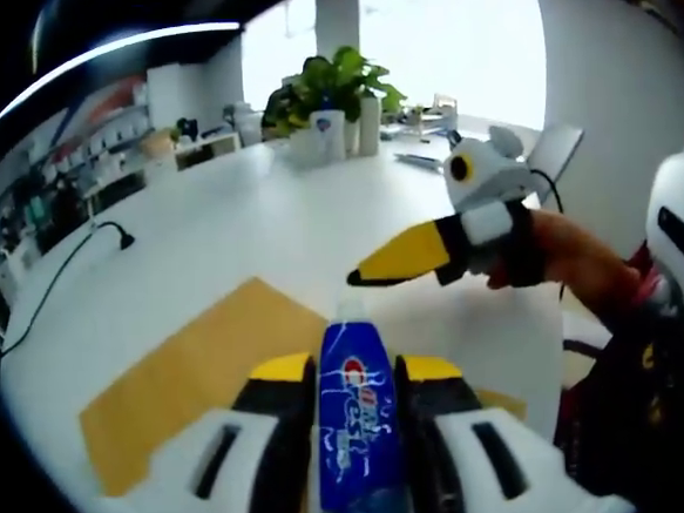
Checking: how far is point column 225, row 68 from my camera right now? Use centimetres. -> about 341.6 centimetres
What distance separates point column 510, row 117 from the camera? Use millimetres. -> about 1604 millimetres
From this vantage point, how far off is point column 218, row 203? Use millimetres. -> about 447 millimetres
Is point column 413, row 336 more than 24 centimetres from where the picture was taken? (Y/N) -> N
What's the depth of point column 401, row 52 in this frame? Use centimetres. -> about 187.5 centimetres
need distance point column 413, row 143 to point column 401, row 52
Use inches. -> about 77.5 inches
